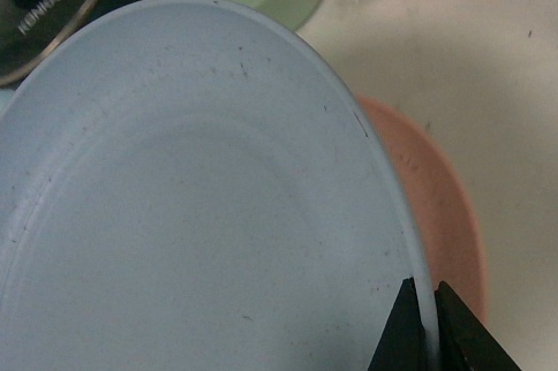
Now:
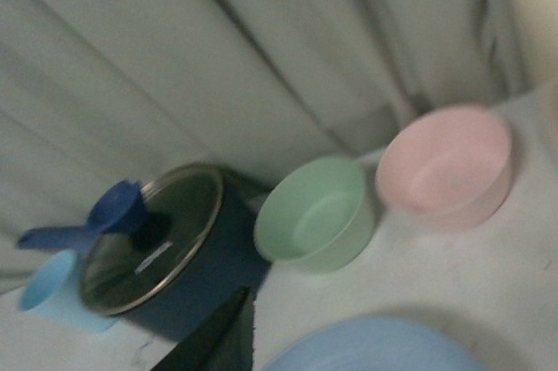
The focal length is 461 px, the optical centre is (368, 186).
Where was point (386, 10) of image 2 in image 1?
out of view
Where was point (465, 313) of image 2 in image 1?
[423, 89]
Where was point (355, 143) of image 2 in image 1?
out of view
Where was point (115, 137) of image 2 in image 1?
out of view
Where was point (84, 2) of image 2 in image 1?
out of view
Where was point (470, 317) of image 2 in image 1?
[429, 93]
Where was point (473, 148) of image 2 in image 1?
out of view
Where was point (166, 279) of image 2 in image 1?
[59, 40]
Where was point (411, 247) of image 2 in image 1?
[366, 12]
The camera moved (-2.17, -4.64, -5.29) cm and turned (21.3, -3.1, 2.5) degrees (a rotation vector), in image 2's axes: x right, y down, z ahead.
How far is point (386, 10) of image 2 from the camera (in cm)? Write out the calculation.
In image 1: out of view, so can't triangulate
Depth by eye: about 37.4 cm
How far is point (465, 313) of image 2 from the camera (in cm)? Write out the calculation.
In image 1: (423, 89)
Lens distortion: small
With the camera's turn undone = (423, 89) rotated by (-21.3, 3.1, -2.5) degrees = (448, 259)
Disparity in y = 259 - 313 = -54 px
Pixels from centre = 259 - 186 = 73 px
Depth = (focal length * move down - pixels from centre * move ahead) / disparity = (461 * (-4.64) - 73 * (-5.29)) / (-54) = (-2139.04 - (-386.17)) / (-54) = -1752.87 / (-54) = 32.5 cm
